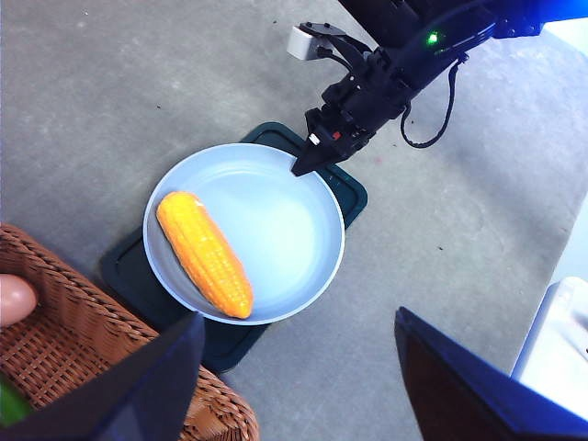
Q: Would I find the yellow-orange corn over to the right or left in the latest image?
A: Left.
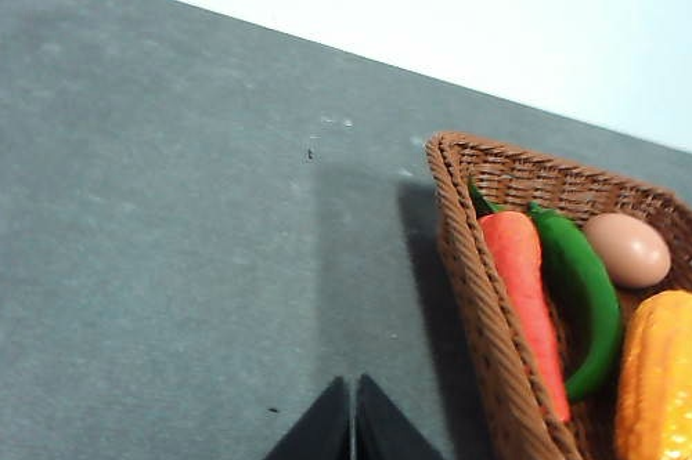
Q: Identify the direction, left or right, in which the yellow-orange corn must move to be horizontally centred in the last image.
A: Left.
